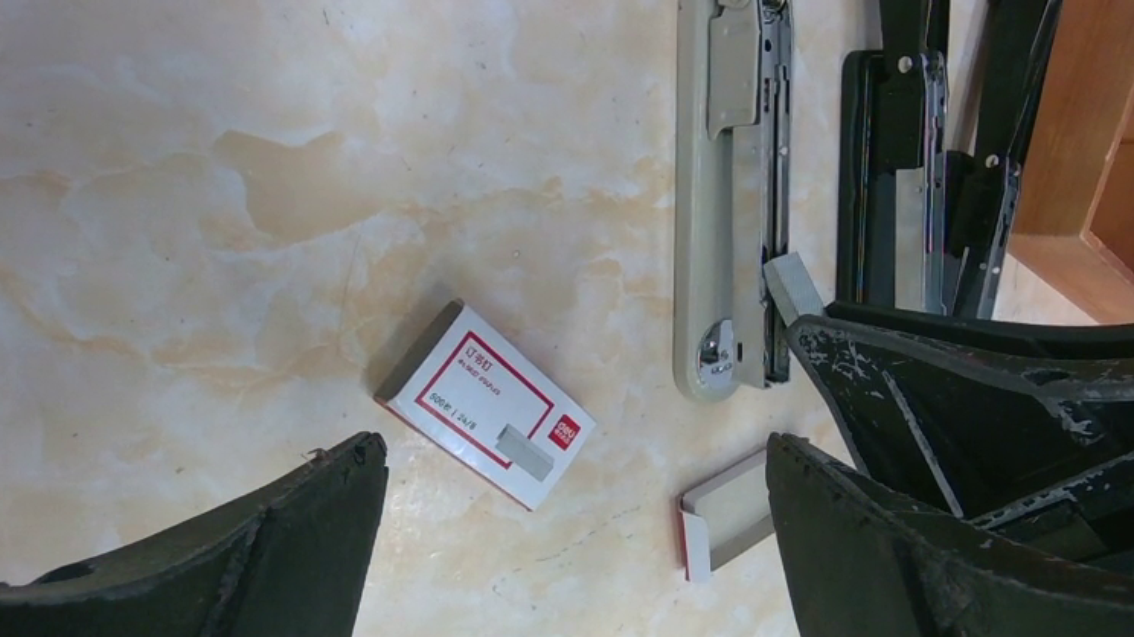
the white staple box breadth ... 38 millimetres
